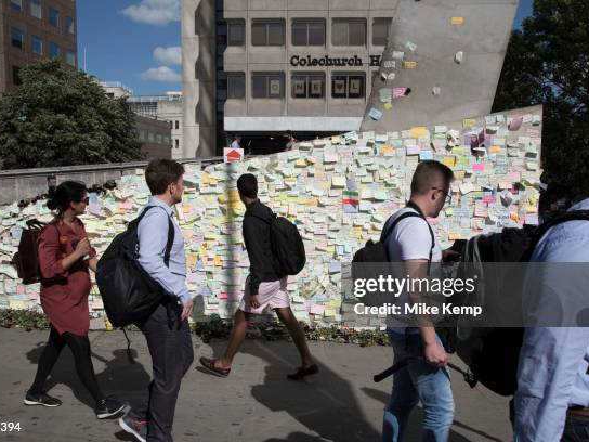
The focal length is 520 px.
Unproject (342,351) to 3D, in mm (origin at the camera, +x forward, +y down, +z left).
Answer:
(5331, 1346, -496)

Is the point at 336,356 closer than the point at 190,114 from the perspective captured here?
Yes

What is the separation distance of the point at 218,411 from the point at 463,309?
2.39m

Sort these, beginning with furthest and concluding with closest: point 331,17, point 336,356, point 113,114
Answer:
point 331,17 → point 113,114 → point 336,356

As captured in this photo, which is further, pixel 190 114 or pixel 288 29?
pixel 190 114

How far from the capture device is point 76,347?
377 cm

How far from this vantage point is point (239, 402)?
415cm

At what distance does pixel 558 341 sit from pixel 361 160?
13.9ft

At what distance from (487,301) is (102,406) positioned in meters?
2.95

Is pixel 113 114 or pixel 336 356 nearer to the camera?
pixel 336 356

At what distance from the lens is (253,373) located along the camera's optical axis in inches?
187

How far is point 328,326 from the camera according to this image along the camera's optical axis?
19.2 feet

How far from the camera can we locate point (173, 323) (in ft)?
10.2

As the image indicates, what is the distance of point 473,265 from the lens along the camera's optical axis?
2.26 metres

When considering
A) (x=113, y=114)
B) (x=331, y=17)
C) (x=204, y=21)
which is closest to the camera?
(x=113, y=114)

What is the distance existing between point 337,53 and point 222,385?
39.4 meters

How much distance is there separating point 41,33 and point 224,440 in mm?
60174

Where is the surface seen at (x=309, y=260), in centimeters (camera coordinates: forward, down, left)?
(580, 44, -16)

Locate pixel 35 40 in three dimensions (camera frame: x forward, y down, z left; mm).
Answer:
(52495, -18597, 26747)

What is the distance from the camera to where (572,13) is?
65.6 ft

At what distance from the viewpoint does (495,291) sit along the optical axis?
84.3 inches

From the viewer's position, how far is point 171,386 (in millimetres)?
3105

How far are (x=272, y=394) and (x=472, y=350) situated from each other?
8.30 feet
